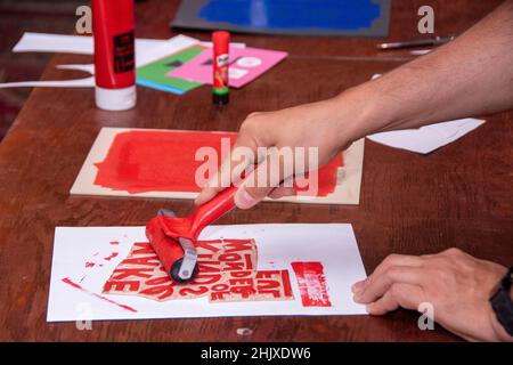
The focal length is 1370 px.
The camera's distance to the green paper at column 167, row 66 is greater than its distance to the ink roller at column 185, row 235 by forty-four centimetres.
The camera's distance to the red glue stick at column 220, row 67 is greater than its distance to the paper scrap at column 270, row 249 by twenty-seven centimetres.
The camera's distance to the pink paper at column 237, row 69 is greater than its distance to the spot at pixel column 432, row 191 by twenty-nine centimetres.
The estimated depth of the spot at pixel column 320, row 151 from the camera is one hundred thirty-nine centimetres.
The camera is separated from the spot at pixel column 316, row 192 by one hundred fifty-four centimetres.
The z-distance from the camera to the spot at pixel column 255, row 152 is one hundred forty-one centimetres.
